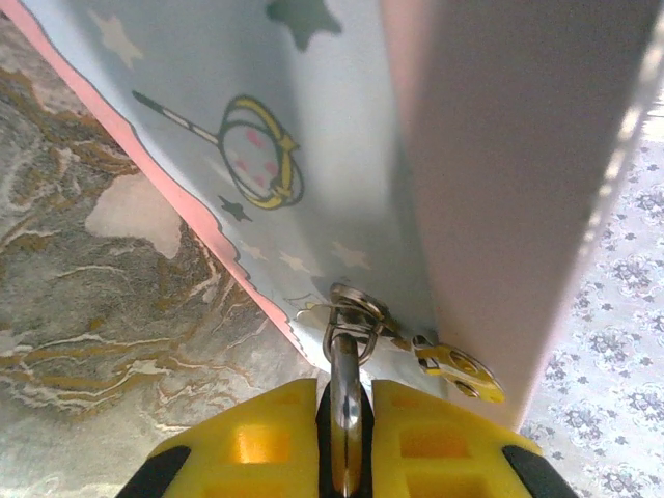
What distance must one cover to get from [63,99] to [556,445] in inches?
27.85

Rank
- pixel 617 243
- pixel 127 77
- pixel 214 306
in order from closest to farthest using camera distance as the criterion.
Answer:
1. pixel 127 77
2. pixel 214 306
3. pixel 617 243

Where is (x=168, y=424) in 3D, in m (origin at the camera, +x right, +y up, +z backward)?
(-0.044, -0.045, -0.104)

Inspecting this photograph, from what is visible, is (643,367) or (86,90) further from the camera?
(643,367)

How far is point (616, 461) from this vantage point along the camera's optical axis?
0.554 meters

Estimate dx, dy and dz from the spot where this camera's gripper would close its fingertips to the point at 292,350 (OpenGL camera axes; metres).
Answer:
(-0.017, -0.001, -0.053)

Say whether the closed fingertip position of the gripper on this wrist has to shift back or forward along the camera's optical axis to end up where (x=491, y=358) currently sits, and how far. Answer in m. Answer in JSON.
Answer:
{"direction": "back", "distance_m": 0.019}

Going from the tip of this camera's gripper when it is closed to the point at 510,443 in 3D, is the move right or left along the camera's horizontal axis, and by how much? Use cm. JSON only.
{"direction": "right", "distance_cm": 2.6}

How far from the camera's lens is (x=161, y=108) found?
0.065 m

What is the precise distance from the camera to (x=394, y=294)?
77 mm

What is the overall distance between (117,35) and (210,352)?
0.258 feet

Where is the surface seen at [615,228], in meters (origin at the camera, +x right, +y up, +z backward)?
(0.437, 0.033, -0.631)

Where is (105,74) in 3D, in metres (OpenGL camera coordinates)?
(-0.036, 0.027, -0.062)

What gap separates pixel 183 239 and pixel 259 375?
6.1cm

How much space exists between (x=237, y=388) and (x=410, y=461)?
78 mm

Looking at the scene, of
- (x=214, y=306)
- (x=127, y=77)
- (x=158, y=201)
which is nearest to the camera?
(x=127, y=77)

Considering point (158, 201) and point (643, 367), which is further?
point (643, 367)

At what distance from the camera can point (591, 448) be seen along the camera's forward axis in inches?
22.40

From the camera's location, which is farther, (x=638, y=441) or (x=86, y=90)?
(x=638, y=441)

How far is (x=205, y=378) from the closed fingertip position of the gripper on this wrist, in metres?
0.041

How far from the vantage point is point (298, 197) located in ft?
0.225

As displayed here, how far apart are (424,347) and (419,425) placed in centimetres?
1.7

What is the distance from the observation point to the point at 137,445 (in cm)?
9.7

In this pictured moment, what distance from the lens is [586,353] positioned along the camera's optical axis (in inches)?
23.72

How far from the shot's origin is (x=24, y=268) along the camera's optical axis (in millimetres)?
65

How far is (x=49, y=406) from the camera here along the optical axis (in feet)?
0.249

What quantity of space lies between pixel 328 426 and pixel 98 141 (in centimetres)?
6.3
